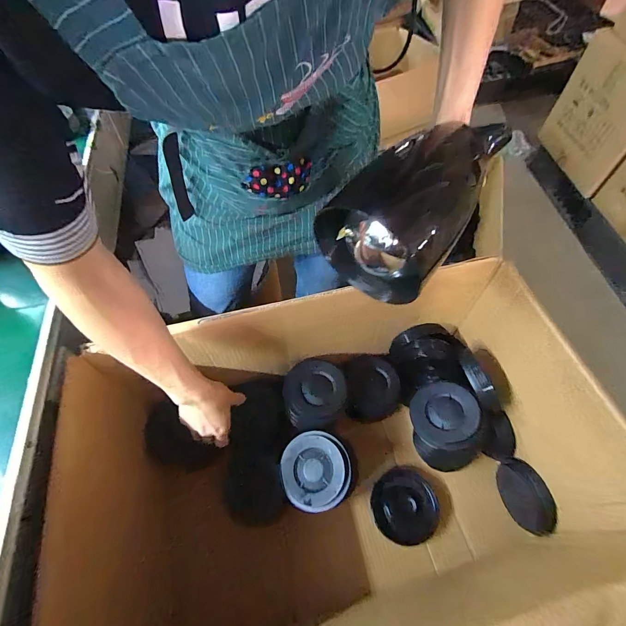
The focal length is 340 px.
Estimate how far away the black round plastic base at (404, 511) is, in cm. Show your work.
Edge pixels: (404, 465), (405, 546)
True size ≈ 15.6 cm
Size in the image = √((405 − 404)² + (546 − 465)²) = 81 px
Depth = focal length × true size ÷ size in the image = 340 × 15.6 ÷ 81 = 65.5 cm
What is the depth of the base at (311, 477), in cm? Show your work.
Edge pixels: (316, 430), (316, 514)
True size ≈ 14.4 cm
Size in the image = 514 − 430 = 84 px
Depth = focal length × true size ÷ size in the image = 340 × 14.4 ÷ 84 = 58.3 cm
